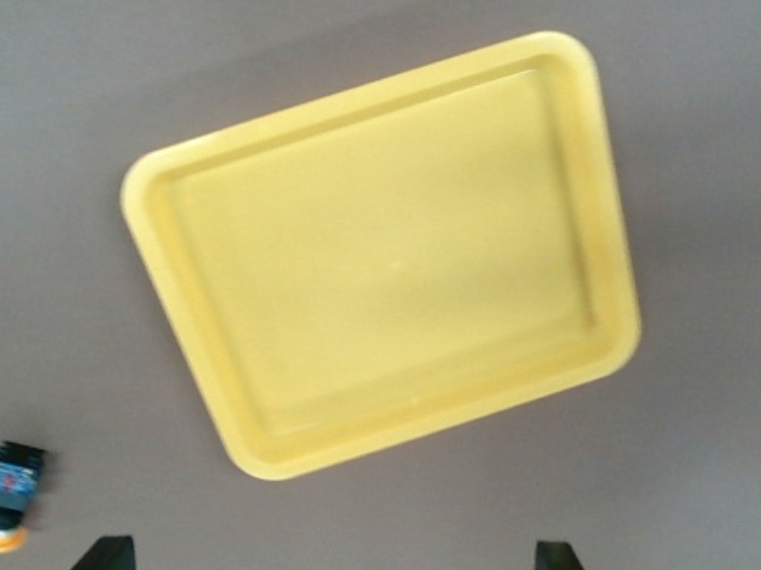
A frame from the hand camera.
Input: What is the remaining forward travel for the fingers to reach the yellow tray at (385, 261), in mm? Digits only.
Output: 364
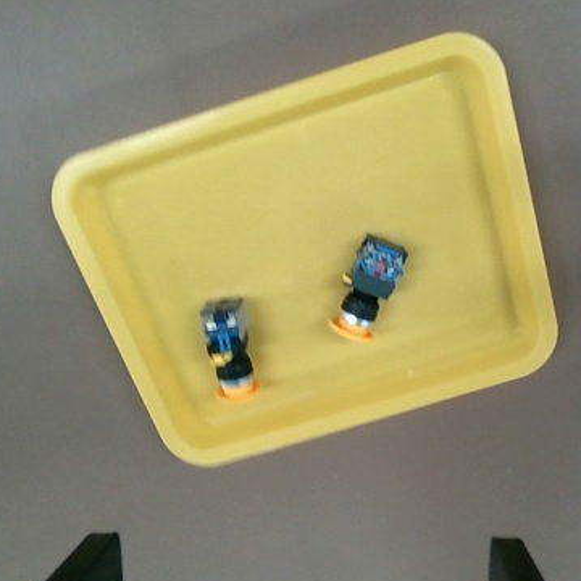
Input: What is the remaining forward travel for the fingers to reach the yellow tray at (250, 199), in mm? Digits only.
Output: 331
